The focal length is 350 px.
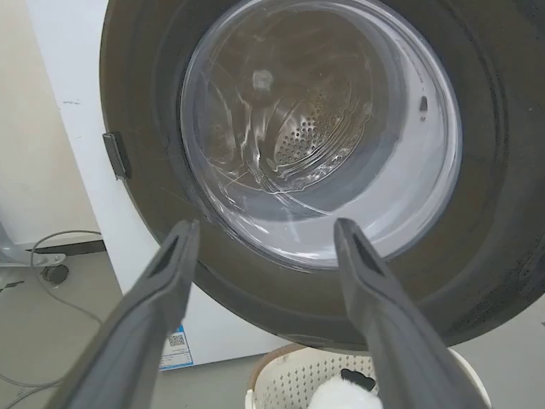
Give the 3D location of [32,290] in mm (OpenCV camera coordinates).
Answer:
(-708, 255, 994)

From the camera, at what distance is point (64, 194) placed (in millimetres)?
1046

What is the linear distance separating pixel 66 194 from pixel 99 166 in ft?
2.289

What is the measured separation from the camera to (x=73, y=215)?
3.545 feet

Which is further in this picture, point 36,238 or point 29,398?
point 36,238

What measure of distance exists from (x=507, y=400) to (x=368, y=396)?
0.304 metres

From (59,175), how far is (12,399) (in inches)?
23.83

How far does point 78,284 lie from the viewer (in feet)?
3.245

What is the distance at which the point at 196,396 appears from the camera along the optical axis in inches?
25.57

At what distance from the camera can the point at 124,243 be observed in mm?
530

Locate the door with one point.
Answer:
[536,127]

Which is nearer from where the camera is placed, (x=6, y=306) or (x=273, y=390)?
(x=273, y=390)

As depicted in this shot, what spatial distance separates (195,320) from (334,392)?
0.267 metres

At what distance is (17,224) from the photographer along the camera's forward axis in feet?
3.500

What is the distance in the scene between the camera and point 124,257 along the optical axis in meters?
0.542

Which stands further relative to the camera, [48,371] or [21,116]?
[21,116]

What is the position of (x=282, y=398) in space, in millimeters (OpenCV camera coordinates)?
(16, 323, 562)

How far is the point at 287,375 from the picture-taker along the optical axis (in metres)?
0.554
